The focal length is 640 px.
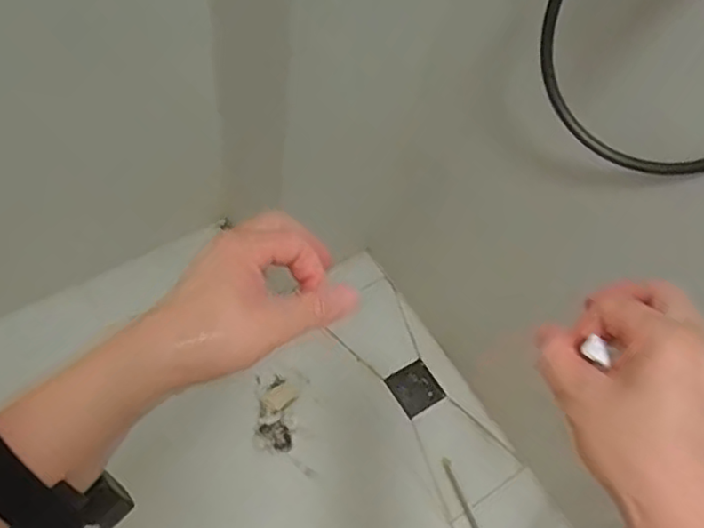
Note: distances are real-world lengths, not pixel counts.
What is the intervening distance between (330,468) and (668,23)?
3.360 ft

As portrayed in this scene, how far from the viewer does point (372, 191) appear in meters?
1.504

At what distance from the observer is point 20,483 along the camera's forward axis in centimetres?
29.4

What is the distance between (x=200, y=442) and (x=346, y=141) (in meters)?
0.700

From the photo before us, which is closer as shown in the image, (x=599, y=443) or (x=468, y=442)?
(x=599, y=443)

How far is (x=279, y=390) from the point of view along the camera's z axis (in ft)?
4.491

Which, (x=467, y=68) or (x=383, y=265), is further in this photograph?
(x=383, y=265)

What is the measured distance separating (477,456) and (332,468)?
0.319 m

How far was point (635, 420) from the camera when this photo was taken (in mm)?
277

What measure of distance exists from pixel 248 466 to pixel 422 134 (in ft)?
2.630

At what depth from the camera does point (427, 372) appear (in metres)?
1.476

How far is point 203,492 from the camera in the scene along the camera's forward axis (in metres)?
1.256

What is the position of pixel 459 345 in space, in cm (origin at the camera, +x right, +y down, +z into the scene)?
(25.8, 19.6, 153.3)

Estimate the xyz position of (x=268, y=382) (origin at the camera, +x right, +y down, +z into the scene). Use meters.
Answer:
(-0.180, 0.254, 1.362)

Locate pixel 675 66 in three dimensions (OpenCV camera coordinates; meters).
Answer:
(0.340, -0.208, 0.670)

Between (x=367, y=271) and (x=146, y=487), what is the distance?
0.687 metres

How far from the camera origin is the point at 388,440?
1383 mm

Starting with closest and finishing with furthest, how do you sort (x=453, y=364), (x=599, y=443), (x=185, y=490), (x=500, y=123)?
1. (x=599, y=443)
2. (x=185, y=490)
3. (x=500, y=123)
4. (x=453, y=364)

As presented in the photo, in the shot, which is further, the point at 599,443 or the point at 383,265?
the point at 383,265

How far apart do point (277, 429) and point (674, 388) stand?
1.129 m

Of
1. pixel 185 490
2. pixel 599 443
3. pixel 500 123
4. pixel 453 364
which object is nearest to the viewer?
pixel 599 443

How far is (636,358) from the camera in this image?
0.945ft

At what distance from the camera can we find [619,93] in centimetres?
70.7
